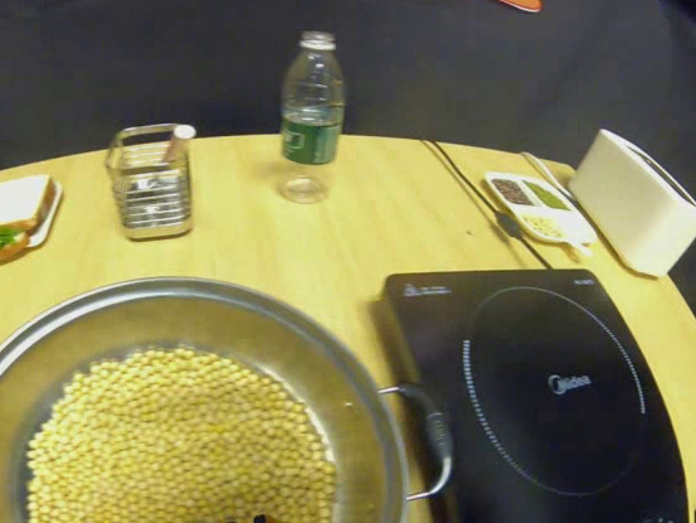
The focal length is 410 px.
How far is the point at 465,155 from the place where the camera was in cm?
63.6

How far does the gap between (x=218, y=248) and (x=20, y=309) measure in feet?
0.624

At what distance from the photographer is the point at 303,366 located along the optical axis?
0.236 meters

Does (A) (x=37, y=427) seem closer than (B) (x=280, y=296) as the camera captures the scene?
Yes

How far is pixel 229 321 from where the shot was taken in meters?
0.239

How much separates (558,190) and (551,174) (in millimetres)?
95

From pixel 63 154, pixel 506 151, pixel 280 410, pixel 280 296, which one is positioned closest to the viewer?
pixel 280 410

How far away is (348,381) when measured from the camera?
0.219m

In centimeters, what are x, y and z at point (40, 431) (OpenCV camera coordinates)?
(-18.8, 11.6, 17.5)

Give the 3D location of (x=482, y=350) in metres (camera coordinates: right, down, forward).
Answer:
(0.094, 0.062, 0.257)

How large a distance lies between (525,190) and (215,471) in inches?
22.46

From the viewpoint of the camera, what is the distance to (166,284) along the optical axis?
0.753 ft

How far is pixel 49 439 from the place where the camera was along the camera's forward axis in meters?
0.173

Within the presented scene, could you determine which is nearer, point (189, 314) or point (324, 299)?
point (189, 314)

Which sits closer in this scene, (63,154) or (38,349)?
(38,349)

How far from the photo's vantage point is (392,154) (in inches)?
22.76

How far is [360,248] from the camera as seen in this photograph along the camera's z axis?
385mm

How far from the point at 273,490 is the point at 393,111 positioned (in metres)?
0.595

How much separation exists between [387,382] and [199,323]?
14.0cm

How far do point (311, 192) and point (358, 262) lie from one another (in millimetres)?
110

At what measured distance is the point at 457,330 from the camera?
0.267 metres

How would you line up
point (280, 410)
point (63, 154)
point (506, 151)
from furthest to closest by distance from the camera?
point (506, 151) → point (63, 154) → point (280, 410)

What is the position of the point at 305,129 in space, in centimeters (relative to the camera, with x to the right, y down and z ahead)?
(-3.4, -14.8, 37.7)
